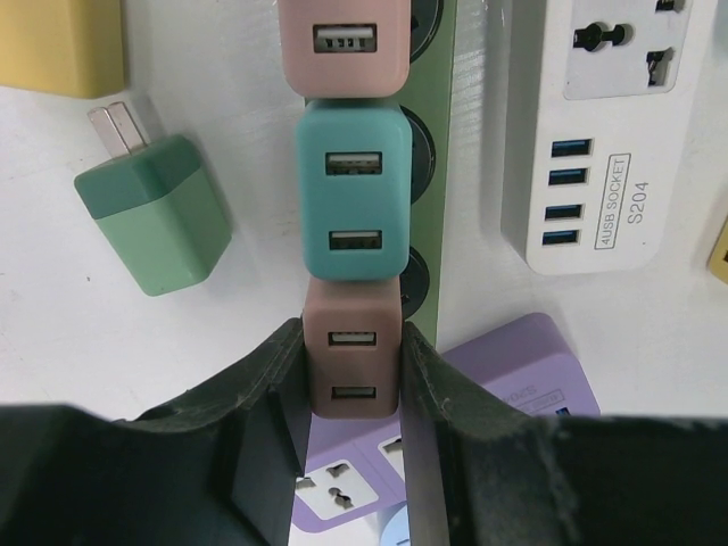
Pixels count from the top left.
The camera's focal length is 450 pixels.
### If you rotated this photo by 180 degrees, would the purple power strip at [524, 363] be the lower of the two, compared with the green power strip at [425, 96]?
no

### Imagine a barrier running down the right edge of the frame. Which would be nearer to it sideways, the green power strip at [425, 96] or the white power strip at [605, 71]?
the white power strip

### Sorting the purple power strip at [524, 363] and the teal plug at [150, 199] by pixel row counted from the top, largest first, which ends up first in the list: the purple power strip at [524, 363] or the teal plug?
the purple power strip

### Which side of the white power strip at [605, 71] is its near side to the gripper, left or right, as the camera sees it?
left

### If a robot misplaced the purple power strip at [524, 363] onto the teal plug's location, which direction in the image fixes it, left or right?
right

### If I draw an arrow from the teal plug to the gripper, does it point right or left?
right

